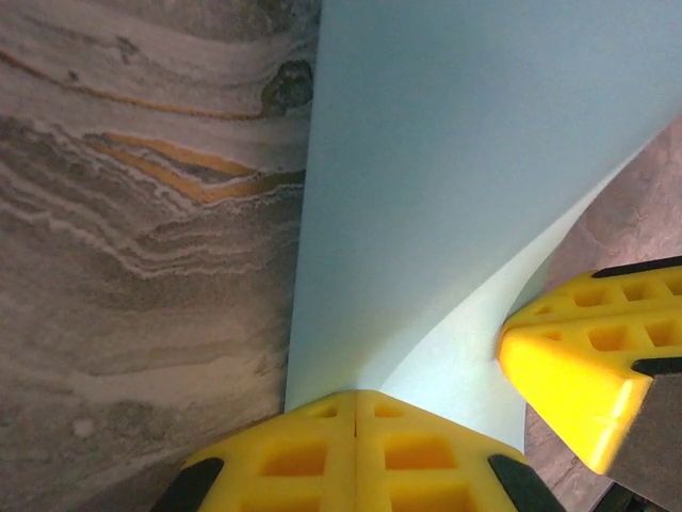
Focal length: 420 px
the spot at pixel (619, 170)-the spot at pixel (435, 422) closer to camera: the spot at pixel (435, 422)
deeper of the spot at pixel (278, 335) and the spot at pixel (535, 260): the spot at pixel (535, 260)
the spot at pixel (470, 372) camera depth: 12cm
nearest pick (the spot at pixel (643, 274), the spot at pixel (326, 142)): the spot at pixel (326, 142)
